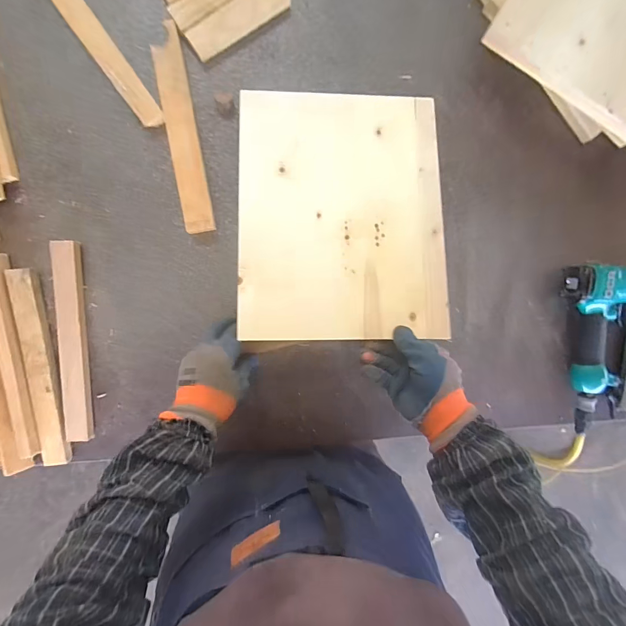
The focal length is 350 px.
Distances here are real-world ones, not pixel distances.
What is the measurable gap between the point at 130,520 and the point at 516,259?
23.79 inches

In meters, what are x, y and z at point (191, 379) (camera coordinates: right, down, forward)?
(-0.153, 0.083, 0.441)

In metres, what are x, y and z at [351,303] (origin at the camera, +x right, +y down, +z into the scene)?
(0.053, -0.013, 0.477)

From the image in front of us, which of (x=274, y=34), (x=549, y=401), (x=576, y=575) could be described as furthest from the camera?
(x=549, y=401)

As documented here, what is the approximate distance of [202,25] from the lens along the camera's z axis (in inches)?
19.56

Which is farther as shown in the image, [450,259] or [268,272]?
[450,259]

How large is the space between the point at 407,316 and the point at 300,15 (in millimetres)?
471

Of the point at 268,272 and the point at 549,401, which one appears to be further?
the point at 549,401

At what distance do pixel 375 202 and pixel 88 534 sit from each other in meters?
0.51

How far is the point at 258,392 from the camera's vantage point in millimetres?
540

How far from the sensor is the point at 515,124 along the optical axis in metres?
0.54

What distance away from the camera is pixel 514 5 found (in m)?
0.46

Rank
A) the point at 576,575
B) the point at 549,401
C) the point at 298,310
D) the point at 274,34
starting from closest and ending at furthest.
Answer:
1. the point at 576,575
2. the point at 298,310
3. the point at 274,34
4. the point at 549,401

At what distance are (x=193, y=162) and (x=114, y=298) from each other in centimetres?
22.8

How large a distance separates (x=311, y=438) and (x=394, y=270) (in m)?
0.29

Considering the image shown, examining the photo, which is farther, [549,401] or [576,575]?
[549,401]

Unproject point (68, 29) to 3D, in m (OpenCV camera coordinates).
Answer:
(-0.340, -0.393, 0.487)

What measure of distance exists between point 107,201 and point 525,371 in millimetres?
689

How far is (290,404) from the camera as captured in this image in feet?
1.79

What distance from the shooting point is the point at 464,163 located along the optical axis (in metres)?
0.54

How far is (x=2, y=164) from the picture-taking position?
0.48 meters

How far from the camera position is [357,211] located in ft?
1.63

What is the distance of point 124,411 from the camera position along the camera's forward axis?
533 mm
